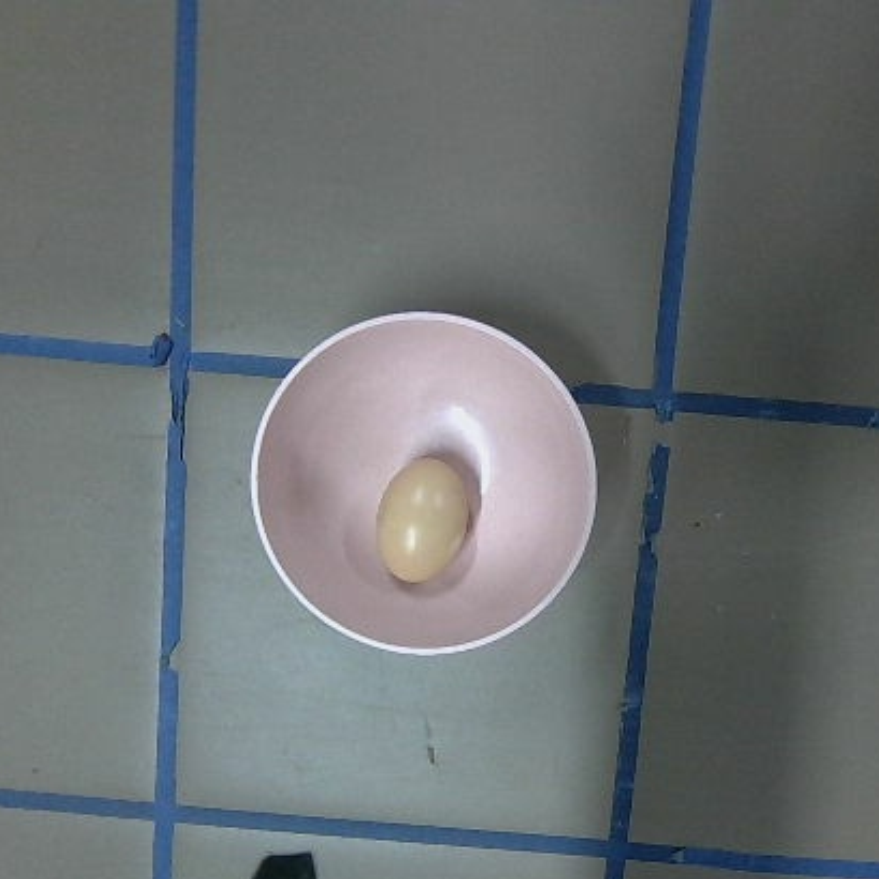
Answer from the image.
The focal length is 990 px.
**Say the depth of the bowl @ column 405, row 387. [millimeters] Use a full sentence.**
From the lens, the bowl @ column 405, row 387 is about 482 millimeters away.

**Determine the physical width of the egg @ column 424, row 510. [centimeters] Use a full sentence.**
Width-wise, the egg @ column 424, row 510 comes in at 4.2 centimeters.

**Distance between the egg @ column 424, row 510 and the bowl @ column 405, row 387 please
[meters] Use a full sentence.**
From the egg @ column 424, row 510 to the bowl @ column 405, row 387 it is 0.063 meters.

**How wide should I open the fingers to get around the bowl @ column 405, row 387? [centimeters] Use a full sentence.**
The bowl @ column 405, row 387 measures 15.0 centimeters across.

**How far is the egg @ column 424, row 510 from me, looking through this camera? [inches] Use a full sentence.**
The egg @ column 424, row 510 sits 18.2 inches from the camera.

